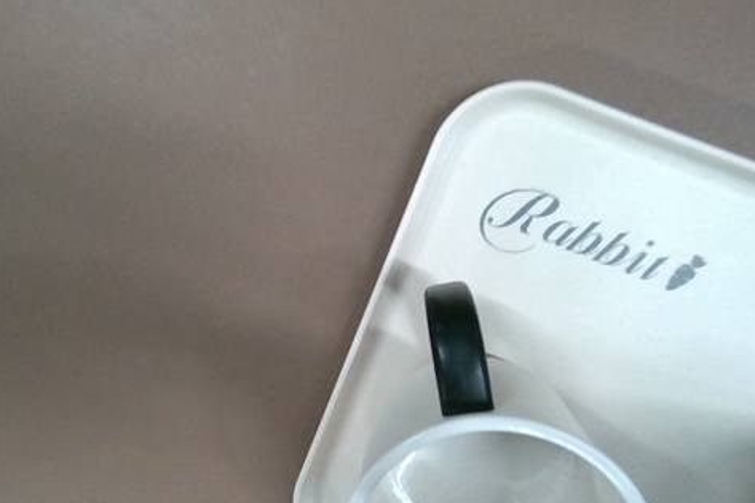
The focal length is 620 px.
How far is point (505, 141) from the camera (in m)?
0.24
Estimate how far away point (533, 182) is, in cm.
24.4
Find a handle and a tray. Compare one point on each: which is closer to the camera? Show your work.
Handle: at (455, 331), depth ≈ 18.7 cm
Tray: at (642, 264), depth ≈ 24.5 cm
Compare the depths: 18.7 < 24.5
Answer: handle
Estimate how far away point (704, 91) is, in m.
0.23
